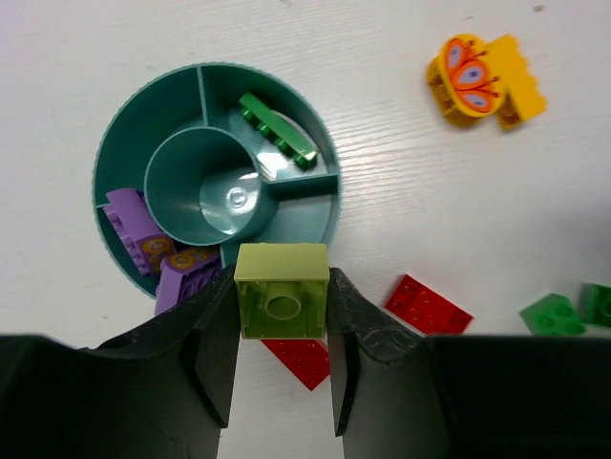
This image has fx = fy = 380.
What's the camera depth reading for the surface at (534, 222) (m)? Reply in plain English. Approximately 0.304 m.
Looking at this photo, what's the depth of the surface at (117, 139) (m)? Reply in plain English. The surface at (117, 139) sits about 0.229 m away.
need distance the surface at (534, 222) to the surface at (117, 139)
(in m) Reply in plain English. Just about 0.317 m.
